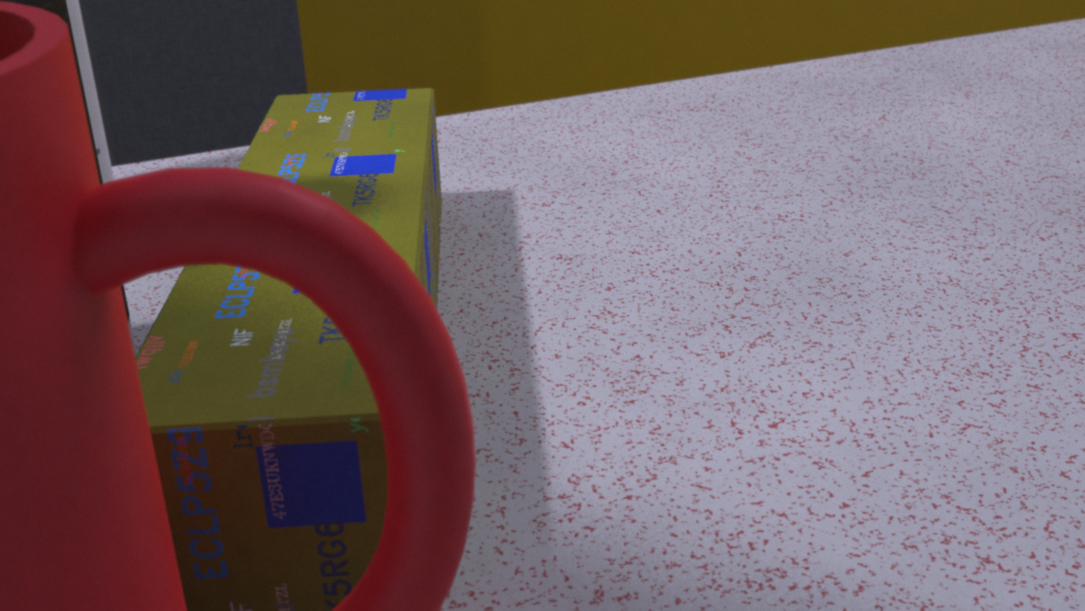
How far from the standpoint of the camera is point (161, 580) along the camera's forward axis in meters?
0.13

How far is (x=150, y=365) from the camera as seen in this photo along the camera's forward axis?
191 mm

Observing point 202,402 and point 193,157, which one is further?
point 193,157

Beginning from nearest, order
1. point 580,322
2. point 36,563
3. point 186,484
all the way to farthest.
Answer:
point 36,563, point 186,484, point 580,322

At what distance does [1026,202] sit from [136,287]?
0.837ft

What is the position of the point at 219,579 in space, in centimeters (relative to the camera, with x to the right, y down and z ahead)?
(-5.1, 4.3, 18.5)

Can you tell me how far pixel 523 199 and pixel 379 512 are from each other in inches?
7.62

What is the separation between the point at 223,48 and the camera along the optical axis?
1508 mm

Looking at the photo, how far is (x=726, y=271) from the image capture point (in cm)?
30.8

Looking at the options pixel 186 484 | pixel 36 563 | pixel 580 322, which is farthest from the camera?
pixel 580 322

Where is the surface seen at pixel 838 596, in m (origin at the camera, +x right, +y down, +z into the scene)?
(0.048, 0.047, 0.189)

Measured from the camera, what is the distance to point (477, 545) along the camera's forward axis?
0.20 meters

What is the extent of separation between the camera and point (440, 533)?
5.11 inches

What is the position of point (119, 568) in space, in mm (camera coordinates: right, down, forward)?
(-45, 28, 123)

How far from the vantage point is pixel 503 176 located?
383 millimetres

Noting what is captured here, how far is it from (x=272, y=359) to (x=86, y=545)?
76 millimetres

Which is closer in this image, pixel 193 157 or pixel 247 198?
pixel 247 198

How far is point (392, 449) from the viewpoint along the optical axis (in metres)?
0.13

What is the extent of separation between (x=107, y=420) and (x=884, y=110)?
1.219 ft

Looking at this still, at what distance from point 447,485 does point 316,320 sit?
84 mm

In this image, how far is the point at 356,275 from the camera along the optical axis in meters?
0.12

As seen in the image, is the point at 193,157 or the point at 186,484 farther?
the point at 193,157
